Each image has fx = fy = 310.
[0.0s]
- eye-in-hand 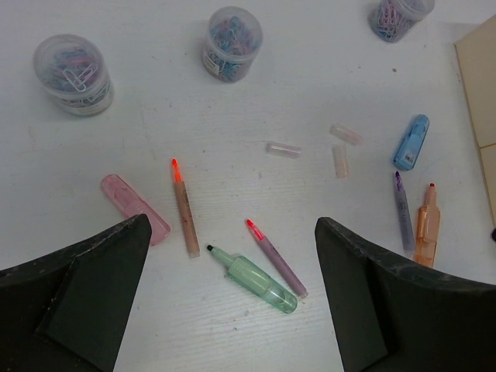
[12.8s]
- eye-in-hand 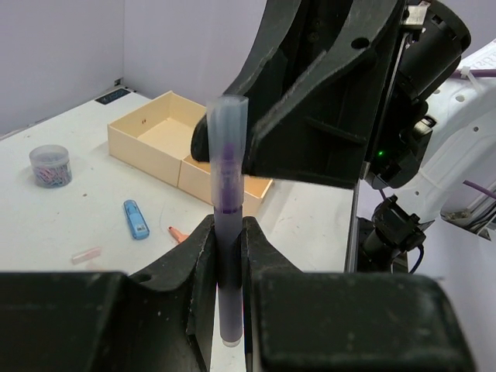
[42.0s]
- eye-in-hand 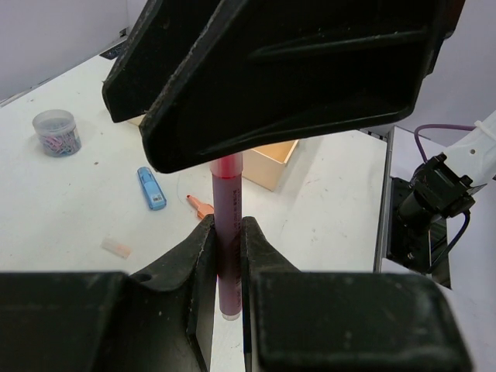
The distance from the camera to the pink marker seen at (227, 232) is 12.3 centimetres.
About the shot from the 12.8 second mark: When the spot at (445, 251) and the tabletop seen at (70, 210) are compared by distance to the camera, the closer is the tabletop seen at (70, 210).
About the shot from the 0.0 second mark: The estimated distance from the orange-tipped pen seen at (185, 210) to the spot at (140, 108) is 12.2 centimetres.
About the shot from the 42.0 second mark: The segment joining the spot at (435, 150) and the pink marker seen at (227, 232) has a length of 75.5 centimetres.
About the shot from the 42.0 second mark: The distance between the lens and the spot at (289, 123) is 9.0 centimetres.
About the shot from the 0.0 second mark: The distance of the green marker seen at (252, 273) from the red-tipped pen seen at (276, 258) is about 3.3 centimetres.
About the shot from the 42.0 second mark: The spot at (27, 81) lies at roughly 60.4 centimetres from the camera.
